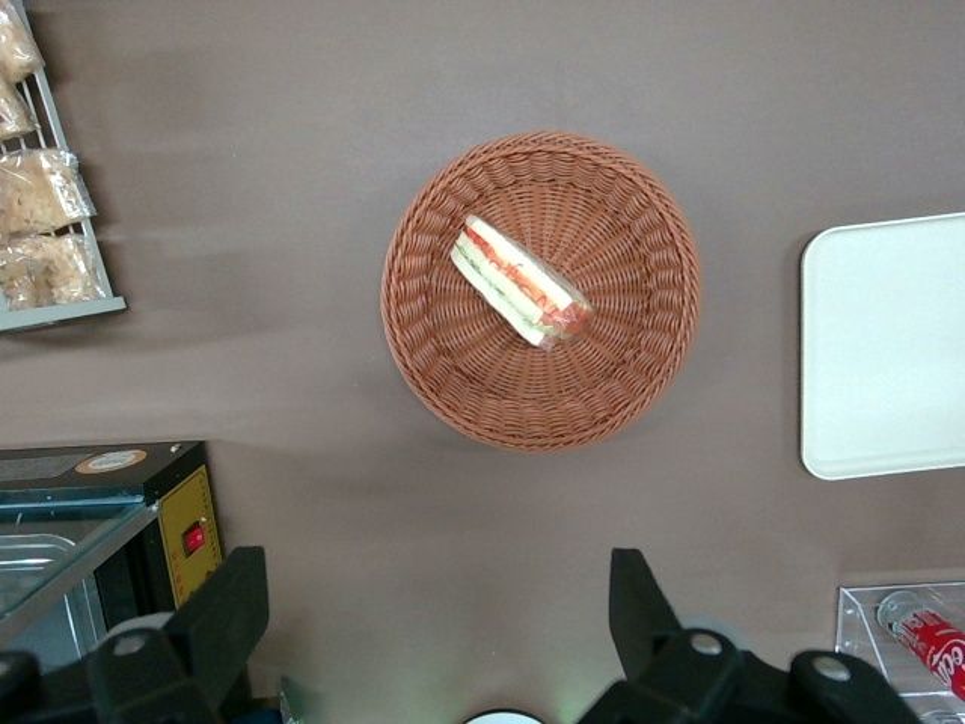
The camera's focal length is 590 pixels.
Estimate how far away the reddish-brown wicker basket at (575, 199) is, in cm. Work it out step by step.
Real span: about 29.1 cm
Edges: (540, 133), (540, 450)
Apparent span = 450 - 133 = 317 px
Depth = focal length * real span / apparent span = 590 * 29.1 / 317 = 54.2 cm
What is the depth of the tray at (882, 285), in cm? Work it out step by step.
Real span: about 26.1 cm
Edges: (882, 223), (882, 472)
Apparent span = 472 - 223 = 249 px
Depth = focal length * real span / apparent span = 590 * 26.1 / 249 = 61.8 cm
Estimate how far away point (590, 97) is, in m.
0.550
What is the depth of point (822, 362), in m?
0.600
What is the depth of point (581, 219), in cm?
56.0
